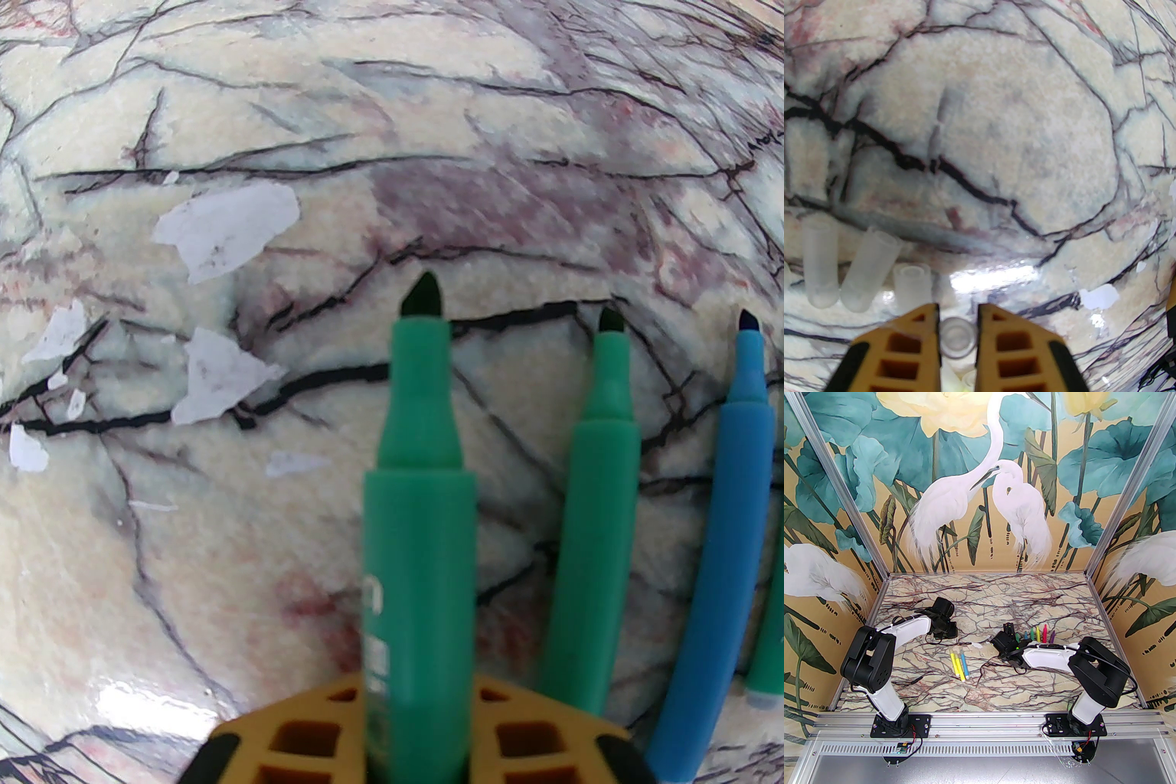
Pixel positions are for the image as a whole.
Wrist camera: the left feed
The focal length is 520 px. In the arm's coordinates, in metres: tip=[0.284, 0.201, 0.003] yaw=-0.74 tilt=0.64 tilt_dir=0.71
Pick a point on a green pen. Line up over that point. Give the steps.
Green pen: pixel (418, 492)
Where the gripper would land: (432, 652)
Gap right in the image ~ -0.006 m
Gap up in the image ~ 0.032 m
Image right, in the arm's axes = (cos(yaw), sin(yaw)) = (cos(-0.74), sin(-0.74)) = (0.738, -0.674)
Image up, in the arm's axes = (-sin(yaw), cos(yaw)) = (0.674, 0.738)
Move = gap right * image right + gap up * image up = -0.006 * (0.738, -0.674) + 0.032 * (0.674, 0.738) = (0.017, 0.028) m
New position = tip + move = (0.284, 0.201) + (0.017, 0.028) = (0.301, 0.229) m
Length of the move = sqrt(0.017**2 + 0.028**2) = 0.033 m
Already lined up (within 0.02 m)? 0.033 >= 0.02, so no
